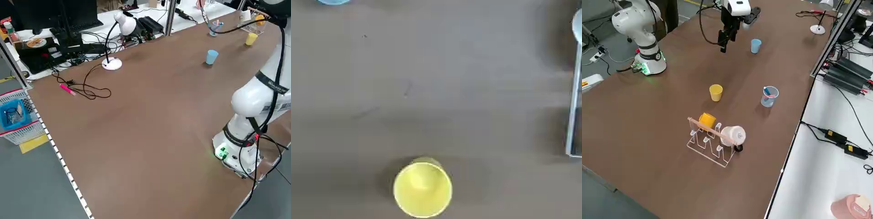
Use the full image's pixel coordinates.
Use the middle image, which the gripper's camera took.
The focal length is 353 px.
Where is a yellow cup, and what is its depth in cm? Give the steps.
Pixel: (423, 187)
Endpoints: (405, 166), (440, 213)
Size in the image = sqrt((440 - 405)^2 + (213 - 166)^2) = 59 px
True size ≈ 7.7 cm
Depth = focal length * true size / size in the image = 353 * 7.7 / 59 = 46.1 cm
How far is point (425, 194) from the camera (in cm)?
47.7
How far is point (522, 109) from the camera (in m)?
0.524
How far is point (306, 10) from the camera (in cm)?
50.4
